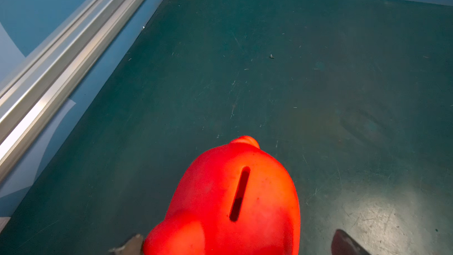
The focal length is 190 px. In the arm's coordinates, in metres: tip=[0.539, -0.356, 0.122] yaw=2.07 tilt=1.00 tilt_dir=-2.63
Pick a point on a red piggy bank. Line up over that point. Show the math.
Red piggy bank: pixel (226, 236)
Going straight down, the gripper lands at: (237, 226)
Offset right in the image ≈ -0.005 m
Offset up in the image ≈ -0.004 m
Image right, in the arm's axes = (cos(yaw), sin(yaw)) = (cos(2.07), sin(2.07)) = (-0.479, 0.878)
Image up, in the arm's axes = (-sin(yaw), cos(yaw)) = (-0.878, -0.479)
Move = offset right × image right + offset up × image up = -0.005 × (-0.479, 0.878) + (-0.004) × (-0.878, -0.479) = (0.006, -0.002) m
Goal = tip + move = (0.539, -0.356) + (0.006, -0.002) = (0.545, -0.358) m
Distance to move = √(0.006² + (-0.002)²) = 0.006 m
Lined up to begin with (within 0.02 m)? 0.006 < 0.02, so yes
